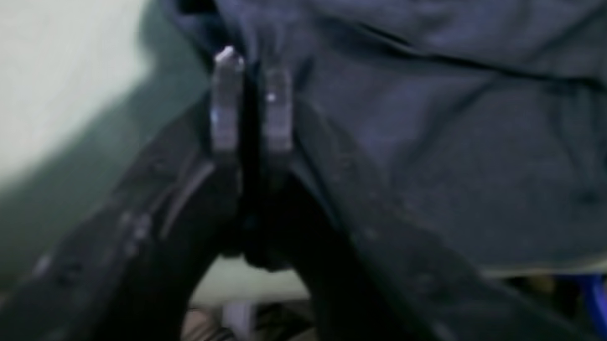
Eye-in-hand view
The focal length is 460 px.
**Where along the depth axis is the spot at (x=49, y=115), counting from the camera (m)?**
Looks like 0.117 meters.

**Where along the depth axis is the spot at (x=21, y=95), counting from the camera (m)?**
Looks like 0.113 meters.

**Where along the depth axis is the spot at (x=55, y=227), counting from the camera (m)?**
Looks like 0.120 meters.

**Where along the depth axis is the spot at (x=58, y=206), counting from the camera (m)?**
Looks like 0.120 meters.

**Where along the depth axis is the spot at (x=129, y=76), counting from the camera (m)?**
Looks like 0.127 meters.

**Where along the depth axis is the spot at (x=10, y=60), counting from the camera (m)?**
Looks like 0.111 meters.

